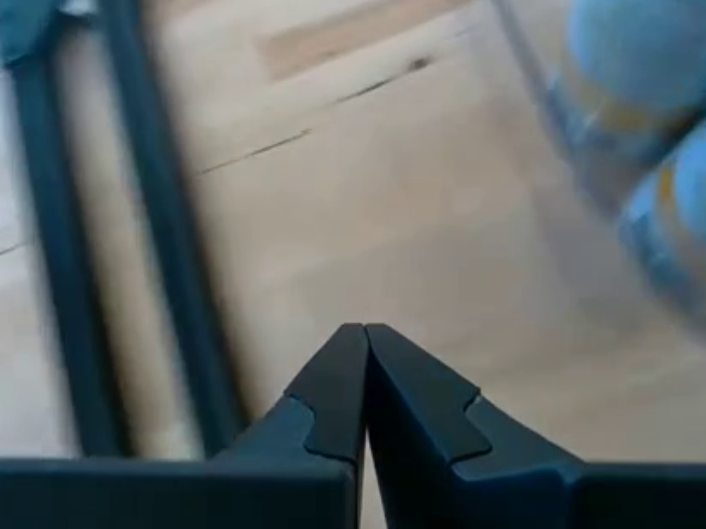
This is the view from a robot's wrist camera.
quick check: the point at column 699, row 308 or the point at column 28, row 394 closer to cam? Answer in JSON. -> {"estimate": "point at column 699, row 308"}
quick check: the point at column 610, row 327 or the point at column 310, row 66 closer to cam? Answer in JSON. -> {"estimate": "point at column 610, row 327"}
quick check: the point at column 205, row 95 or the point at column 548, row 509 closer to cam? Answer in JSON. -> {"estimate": "point at column 548, row 509"}
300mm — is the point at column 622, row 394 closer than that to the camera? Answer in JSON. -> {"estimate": true}
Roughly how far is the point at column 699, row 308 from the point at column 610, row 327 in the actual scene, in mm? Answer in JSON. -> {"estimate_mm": 30}
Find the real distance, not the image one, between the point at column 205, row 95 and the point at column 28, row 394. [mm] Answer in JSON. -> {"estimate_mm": 162}
